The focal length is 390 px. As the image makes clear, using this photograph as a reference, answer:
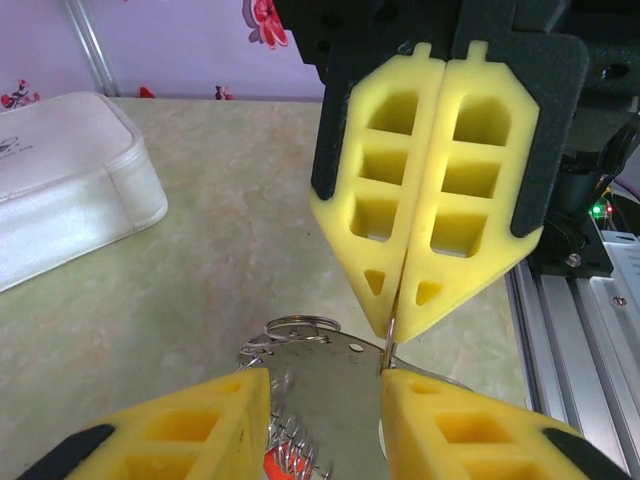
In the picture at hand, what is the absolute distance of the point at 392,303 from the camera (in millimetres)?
90

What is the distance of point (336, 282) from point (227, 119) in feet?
1.350

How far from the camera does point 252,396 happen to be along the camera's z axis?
0.077 metres

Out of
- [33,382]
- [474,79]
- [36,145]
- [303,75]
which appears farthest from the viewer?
[303,75]

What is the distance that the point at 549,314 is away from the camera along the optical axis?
0.334 metres

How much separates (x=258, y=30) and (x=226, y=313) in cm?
54.2

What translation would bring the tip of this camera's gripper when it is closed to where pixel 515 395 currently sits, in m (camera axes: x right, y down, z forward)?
(0.141, 0.084, 0.188)

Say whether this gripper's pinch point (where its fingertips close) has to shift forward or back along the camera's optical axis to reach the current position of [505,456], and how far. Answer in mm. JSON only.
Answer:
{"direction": "back", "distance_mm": 37}

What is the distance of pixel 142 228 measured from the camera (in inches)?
17.64

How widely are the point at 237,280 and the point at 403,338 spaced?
0.311 metres

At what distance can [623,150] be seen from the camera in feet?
1.077

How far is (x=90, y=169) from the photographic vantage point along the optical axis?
38.7 cm

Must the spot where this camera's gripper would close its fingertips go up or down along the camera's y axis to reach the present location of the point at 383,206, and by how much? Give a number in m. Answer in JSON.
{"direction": "up", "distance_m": 0.037}

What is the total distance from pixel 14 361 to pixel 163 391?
14.1 cm

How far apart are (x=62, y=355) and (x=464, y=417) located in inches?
14.31

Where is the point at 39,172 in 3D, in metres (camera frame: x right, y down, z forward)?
(-0.276, -0.066, 0.382)

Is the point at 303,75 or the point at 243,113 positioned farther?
the point at 303,75

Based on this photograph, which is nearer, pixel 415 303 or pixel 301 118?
pixel 415 303

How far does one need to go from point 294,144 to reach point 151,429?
0.544 meters

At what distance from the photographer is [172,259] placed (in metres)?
0.412

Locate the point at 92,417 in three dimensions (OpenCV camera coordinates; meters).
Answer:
(-0.170, 0.132, 0.290)

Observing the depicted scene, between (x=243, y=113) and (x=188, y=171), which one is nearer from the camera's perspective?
(x=188, y=171)

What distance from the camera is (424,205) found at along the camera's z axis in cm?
8.5

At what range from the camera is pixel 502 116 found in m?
0.081

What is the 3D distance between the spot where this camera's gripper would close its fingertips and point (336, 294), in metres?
0.270

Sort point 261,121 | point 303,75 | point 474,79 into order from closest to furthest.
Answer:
point 474,79, point 261,121, point 303,75

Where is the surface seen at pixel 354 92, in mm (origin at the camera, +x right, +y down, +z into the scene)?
(8, -33, 88)
